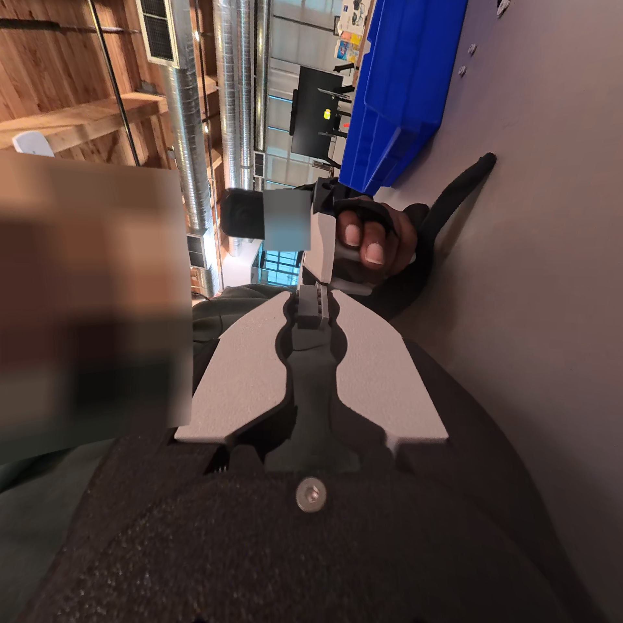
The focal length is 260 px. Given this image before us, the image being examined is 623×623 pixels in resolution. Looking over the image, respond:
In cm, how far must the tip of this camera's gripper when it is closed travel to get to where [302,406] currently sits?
13.5

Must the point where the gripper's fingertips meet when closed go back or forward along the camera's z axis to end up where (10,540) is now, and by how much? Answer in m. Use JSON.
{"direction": "forward", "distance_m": 0.037}

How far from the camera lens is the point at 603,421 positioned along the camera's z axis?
105 millimetres

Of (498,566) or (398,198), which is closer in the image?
(498,566)

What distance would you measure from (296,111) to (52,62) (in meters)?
3.29

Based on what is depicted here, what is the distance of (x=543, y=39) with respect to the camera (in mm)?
180

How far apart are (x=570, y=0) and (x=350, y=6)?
2.98 m

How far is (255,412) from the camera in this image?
69 mm

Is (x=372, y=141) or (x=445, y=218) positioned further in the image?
(x=372, y=141)

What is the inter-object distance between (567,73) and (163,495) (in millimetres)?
275

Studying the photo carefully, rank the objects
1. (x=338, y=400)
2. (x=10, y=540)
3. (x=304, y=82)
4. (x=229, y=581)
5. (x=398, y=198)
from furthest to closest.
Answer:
(x=304, y=82) → (x=398, y=198) → (x=10, y=540) → (x=338, y=400) → (x=229, y=581)

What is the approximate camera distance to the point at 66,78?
8.281 feet

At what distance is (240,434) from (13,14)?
384.3cm

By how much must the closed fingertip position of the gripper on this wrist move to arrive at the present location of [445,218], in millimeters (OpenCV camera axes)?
(122, -75, 93)

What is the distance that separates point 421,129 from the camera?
334mm

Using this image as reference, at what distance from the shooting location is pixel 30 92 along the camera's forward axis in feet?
7.49

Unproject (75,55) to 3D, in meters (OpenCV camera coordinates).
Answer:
(-2.299, -2.495, 2.546)

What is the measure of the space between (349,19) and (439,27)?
272.9 centimetres

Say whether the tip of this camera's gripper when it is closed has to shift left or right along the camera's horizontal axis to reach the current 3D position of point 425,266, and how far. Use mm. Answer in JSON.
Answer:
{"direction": "right", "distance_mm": 119}

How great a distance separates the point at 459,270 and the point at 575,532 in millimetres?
173

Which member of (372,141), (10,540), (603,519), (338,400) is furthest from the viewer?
(372,141)

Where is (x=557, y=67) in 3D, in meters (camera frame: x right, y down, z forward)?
(0.154, -0.152, 0.163)

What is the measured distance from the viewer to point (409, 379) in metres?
0.08

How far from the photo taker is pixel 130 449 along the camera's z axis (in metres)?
0.06

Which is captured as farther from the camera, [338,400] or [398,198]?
[398,198]

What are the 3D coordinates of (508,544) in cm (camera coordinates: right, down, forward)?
(3.3, 3.9, 4.4)

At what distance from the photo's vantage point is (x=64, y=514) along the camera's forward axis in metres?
0.19
